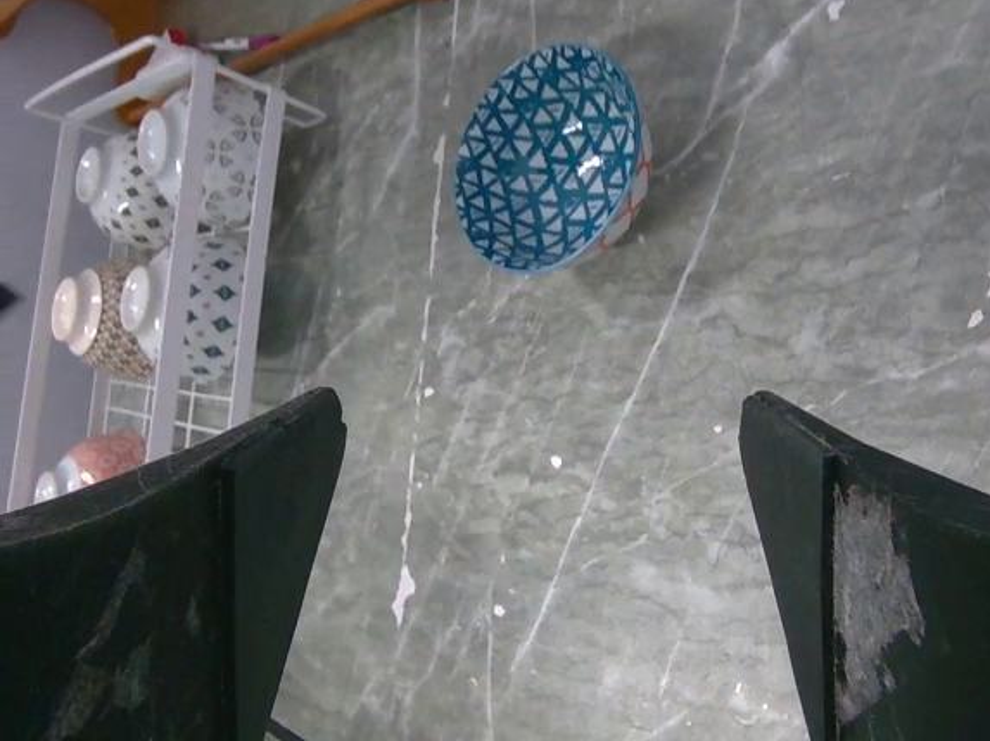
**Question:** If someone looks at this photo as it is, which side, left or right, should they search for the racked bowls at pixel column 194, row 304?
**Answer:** left

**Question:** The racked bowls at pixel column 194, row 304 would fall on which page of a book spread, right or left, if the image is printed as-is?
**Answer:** left

